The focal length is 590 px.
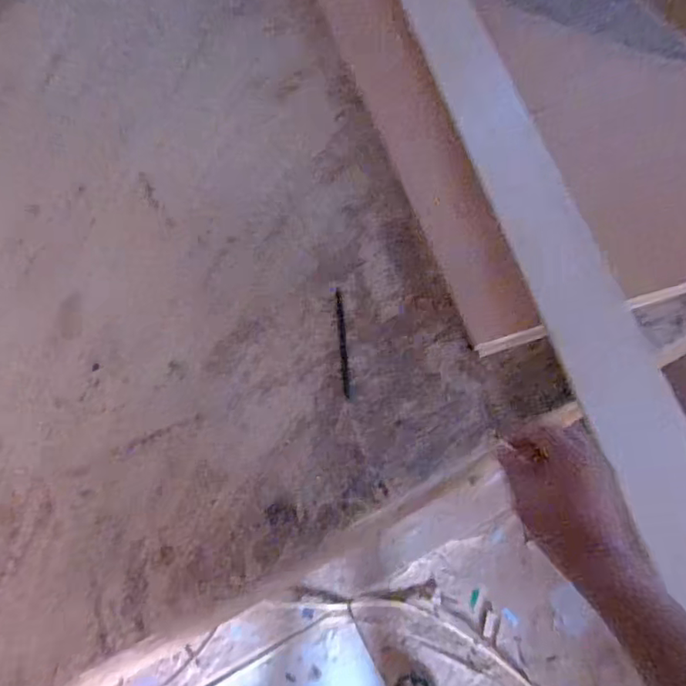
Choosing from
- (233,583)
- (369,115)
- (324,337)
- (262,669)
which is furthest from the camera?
(262,669)

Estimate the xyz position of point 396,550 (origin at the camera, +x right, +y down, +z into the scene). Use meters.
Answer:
(0.126, 0.490, 1.396)

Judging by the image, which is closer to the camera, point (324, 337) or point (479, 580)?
point (324, 337)

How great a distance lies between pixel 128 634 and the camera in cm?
59.1

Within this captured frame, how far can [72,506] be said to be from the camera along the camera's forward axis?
25.46 inches

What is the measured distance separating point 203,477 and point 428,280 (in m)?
0.35

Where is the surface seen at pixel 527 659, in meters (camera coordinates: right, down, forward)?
(0.409, 0.702, 1.312)

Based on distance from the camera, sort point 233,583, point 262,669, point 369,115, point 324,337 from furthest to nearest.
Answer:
point 262,669
point 369,115
point 324,337
point 233,583

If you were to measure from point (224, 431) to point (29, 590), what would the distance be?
25.2 cm

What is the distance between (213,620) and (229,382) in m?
0.26

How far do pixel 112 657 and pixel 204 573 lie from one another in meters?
0.11

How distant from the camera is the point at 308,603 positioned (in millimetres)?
1326

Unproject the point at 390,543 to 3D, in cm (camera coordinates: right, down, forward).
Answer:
(11.2, 47.4, 140.2)

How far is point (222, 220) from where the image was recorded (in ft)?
2.68

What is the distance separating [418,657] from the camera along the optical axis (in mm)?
1299

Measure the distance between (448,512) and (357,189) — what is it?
92.0 centimetres

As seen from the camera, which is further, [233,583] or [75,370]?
[75,370]

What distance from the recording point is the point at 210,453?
670mm

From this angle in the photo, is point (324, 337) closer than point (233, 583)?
No

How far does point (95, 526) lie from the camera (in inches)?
25.10

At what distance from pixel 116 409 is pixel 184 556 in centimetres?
19.0

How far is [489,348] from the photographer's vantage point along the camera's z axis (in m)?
0.69

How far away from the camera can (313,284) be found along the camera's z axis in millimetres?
748
